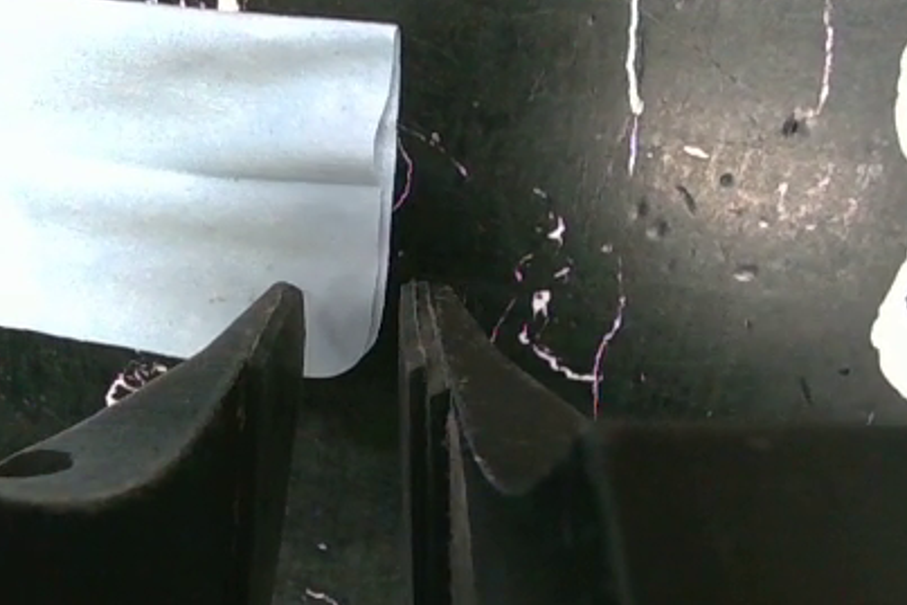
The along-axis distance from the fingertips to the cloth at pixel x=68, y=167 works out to two centimetres.
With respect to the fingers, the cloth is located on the left.
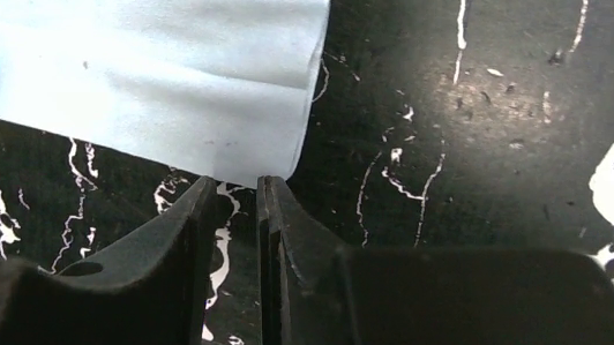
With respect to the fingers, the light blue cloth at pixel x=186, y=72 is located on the left.
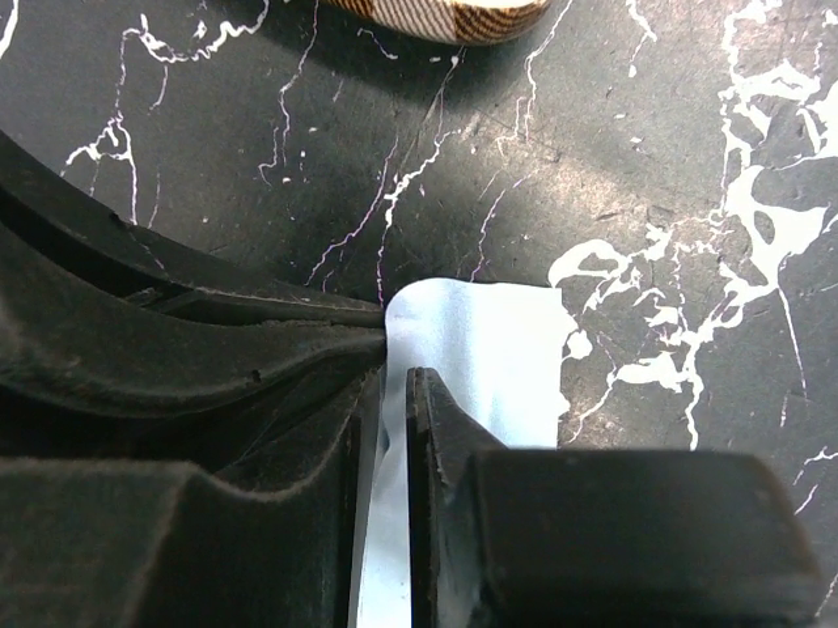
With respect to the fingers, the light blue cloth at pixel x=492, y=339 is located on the right.
